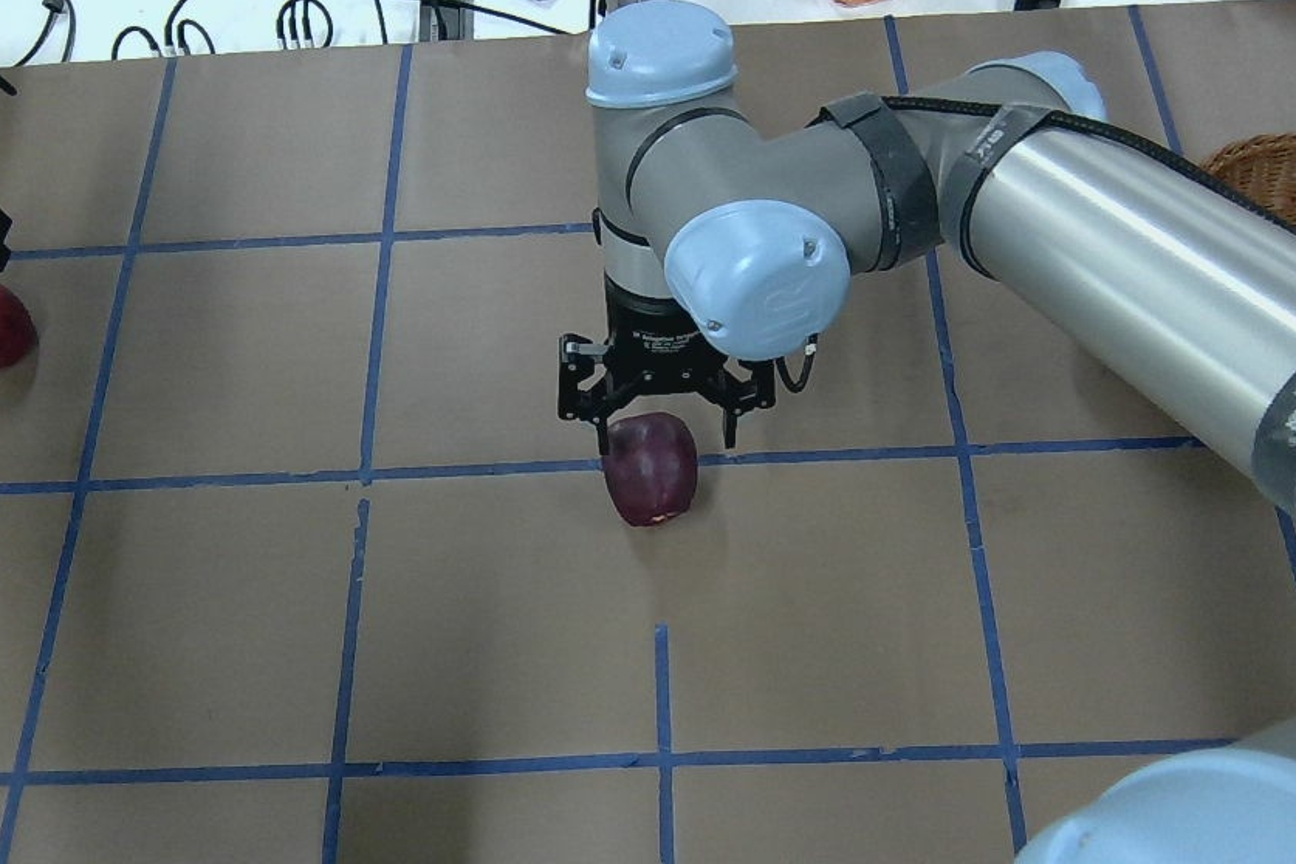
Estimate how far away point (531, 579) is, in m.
0.849
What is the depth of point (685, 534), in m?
0.859
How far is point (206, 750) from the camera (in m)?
0.805
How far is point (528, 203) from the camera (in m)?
0.999
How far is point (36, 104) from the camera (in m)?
1.090
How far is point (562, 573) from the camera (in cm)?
84.8
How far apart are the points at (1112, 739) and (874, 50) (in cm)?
67.1
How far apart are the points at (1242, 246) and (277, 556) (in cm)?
71.5
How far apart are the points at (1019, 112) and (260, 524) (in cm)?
65.2
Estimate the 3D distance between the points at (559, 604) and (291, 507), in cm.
24.3
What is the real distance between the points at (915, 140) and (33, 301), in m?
0.820
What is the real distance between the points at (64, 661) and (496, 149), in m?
0.585
